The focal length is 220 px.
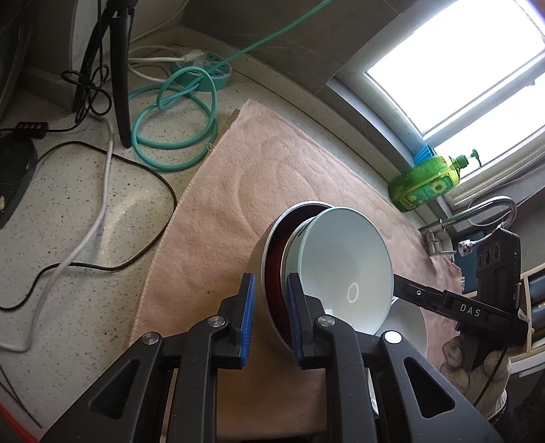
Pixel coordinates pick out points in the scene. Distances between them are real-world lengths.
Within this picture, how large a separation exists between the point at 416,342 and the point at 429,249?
0.303m

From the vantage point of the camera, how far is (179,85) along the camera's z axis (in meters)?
0.289

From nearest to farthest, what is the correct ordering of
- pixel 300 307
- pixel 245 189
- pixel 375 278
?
pixel 300 307 → pixel 375 278 → pixel 245 189

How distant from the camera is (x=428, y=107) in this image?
46.8 cm

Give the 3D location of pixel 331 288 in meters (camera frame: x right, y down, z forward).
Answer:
(0.048, 0.055, 0.169)

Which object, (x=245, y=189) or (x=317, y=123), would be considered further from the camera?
(x=317, y=123)

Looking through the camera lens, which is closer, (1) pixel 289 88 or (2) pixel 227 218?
(2) pixel 227 218

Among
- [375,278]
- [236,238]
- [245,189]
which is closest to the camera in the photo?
[375,278]

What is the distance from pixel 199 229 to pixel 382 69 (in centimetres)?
60.3

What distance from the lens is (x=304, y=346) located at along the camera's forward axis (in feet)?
0.227

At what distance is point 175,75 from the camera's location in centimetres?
19.7

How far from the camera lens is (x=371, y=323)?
0.150m

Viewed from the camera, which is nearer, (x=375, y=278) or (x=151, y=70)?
(x=375, y=278)

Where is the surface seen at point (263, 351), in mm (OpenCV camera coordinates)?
(-9, 126, 186)

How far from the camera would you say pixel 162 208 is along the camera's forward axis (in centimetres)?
21.6

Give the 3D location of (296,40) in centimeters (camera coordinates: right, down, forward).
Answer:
(4.7, -35.7, 32.0)

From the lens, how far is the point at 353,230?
17.5 cm

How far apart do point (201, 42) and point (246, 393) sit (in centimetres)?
58.5

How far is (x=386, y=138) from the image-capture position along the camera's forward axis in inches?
18.43

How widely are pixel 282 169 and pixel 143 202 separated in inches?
7.03

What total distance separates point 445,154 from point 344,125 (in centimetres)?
27.3

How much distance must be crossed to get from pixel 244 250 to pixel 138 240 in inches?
4.34

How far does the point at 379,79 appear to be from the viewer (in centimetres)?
45.7
